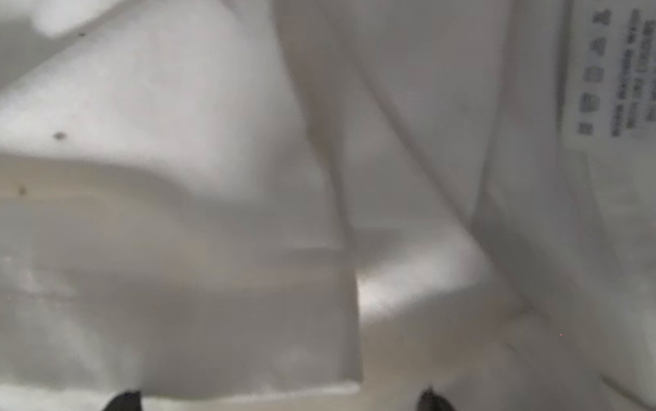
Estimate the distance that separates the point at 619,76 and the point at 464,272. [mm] 48 mm.
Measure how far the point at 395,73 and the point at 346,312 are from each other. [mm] 48 mm.
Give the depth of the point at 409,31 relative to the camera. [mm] 108 mm.
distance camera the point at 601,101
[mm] 107 mm.
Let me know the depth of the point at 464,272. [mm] 122 mm.
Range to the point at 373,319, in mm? 123 mm.
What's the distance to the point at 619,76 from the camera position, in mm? 104 mm.
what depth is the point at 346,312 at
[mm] 112 mm.
